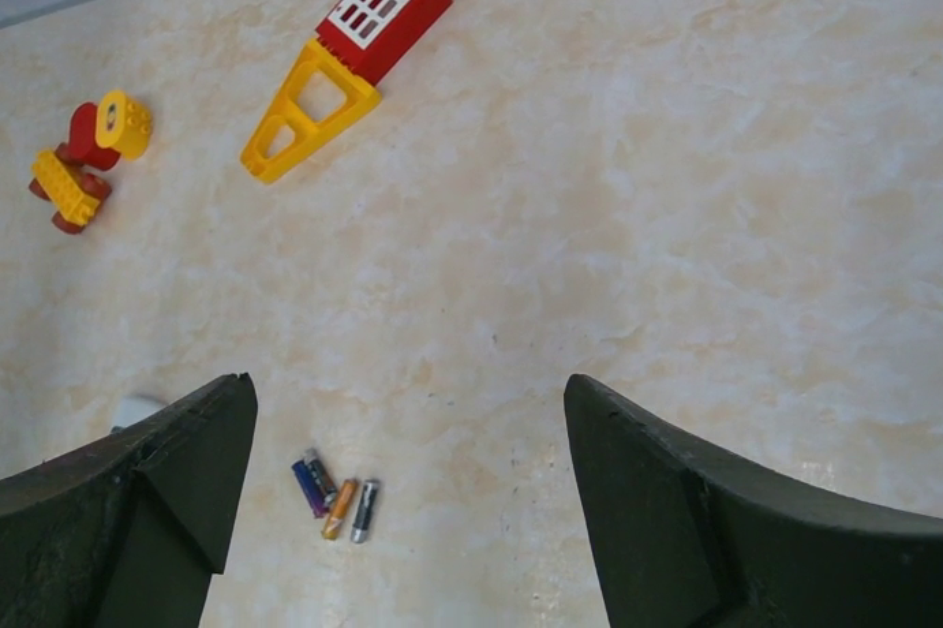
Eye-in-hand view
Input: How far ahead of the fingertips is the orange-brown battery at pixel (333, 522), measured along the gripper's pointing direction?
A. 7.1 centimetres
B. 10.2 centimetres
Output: A
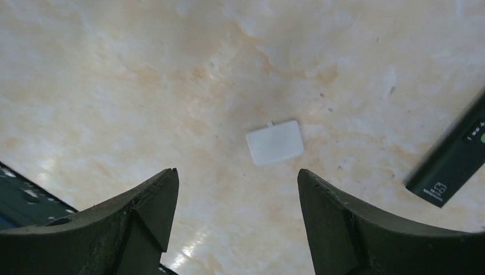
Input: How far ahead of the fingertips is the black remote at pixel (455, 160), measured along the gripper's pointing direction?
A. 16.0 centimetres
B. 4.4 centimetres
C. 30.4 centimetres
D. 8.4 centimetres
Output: B
